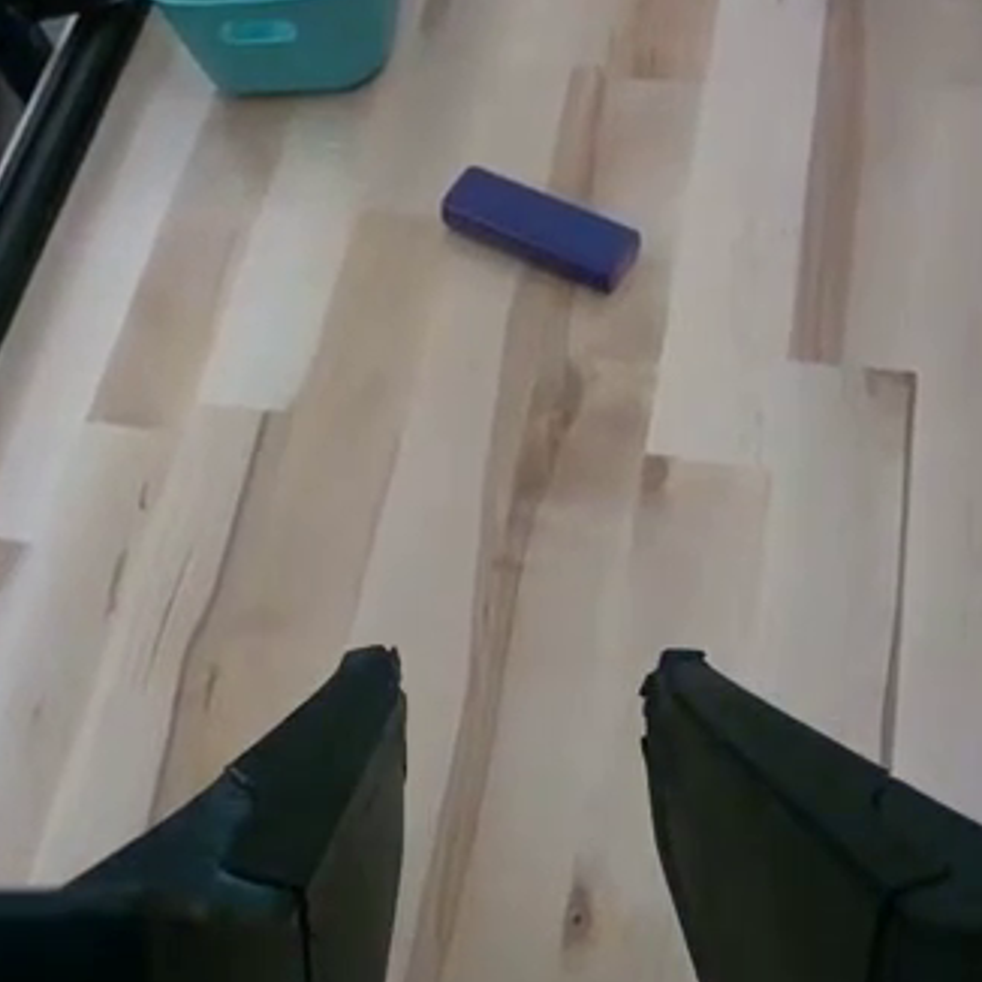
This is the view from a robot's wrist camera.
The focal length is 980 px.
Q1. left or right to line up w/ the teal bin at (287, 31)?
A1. left

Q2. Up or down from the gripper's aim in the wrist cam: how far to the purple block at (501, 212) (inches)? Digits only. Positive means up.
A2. 1.5

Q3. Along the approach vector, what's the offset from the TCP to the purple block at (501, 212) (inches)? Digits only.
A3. 11.8

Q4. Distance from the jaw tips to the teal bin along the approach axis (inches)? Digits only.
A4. 13.7

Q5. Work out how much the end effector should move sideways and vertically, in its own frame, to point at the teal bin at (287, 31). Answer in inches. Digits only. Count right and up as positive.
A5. -2.9, 4.3

